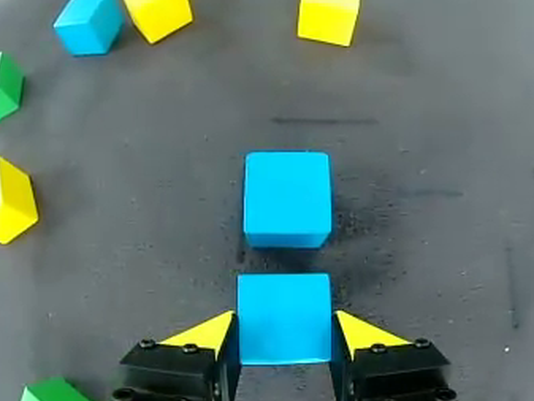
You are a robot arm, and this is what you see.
<question>Give me the depth of the blue cube.</question>
<answer>10.2 cm</answer>
<question>Any idea how wide the blue cube is?</question>
<answer>3.0 cm</answer>
